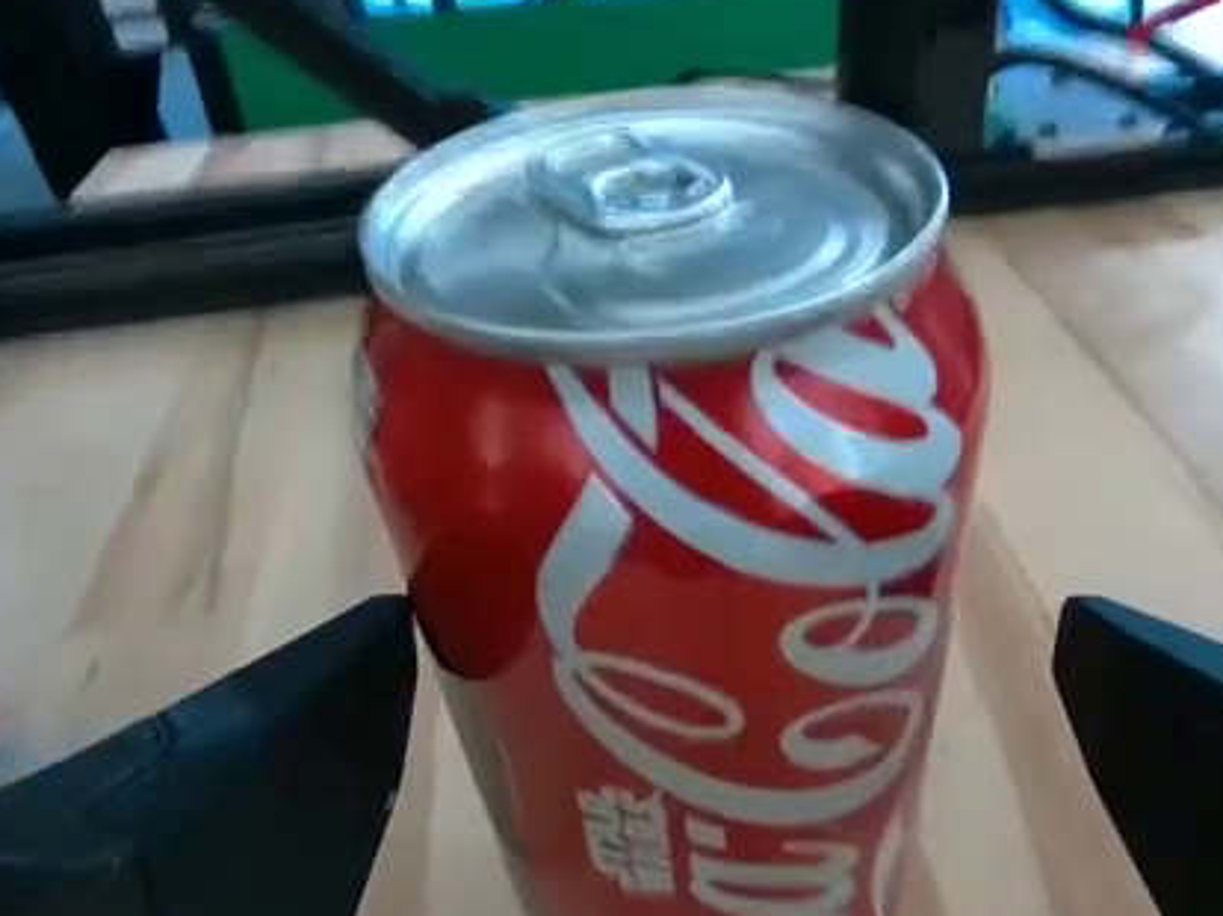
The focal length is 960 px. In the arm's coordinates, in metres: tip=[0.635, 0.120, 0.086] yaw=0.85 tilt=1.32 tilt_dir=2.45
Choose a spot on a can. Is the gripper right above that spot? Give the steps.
Can: at (672, 521)
Spot straight below the gripper: (764, 641)
Error right in the picture ~ -0.008 m
Error up in the picture ~ -0.019 m, ignoring height (the point only appears above the landing spot because of the viewpoint)
Picture right, in the arm's axes = (cos(yaw), sin(yaw)) = (cos(0.85), sin(0.85)) = (0.660, 0.751)
Picture up, in the arm's axes = (-sin(yaw), cos(yaw)) = (-0.751, 0.660)
Move = error right * picture right + error up * picture up = -0.008 * (0.660, 0.751) + (-0.019) * (-0.751, 0.660) = (0.009, -0.019) m
Goal = tip + move = (0.635, 0.120) + (0.009, -0.019) = (0.644, 0.101) m
Length of the move = sqrt(0.009**2 + (-0.019)**2) = 0.021 m
Lined up (within 0.02 m)? 0.021 >= 0.02, so no
